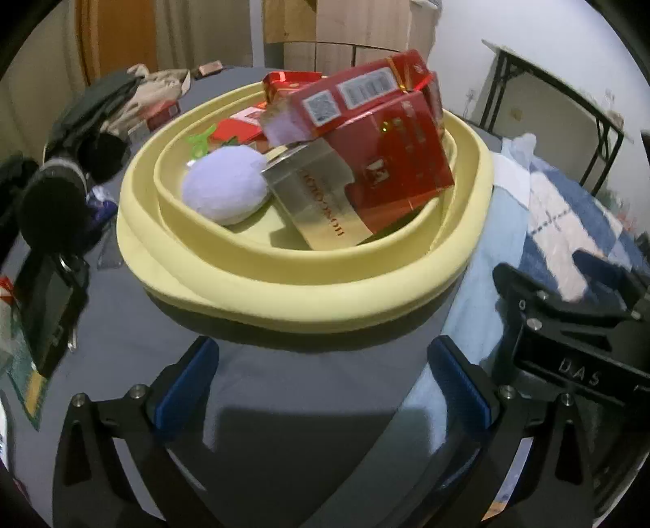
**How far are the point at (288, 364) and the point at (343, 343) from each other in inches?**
1.2 inches.

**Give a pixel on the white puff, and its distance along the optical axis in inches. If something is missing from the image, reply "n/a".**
(226, 190), 5.9 inches

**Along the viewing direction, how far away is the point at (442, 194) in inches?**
6.0 inches.

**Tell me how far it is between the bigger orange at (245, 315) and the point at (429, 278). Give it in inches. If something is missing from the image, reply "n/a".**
n/a

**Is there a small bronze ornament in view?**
No.

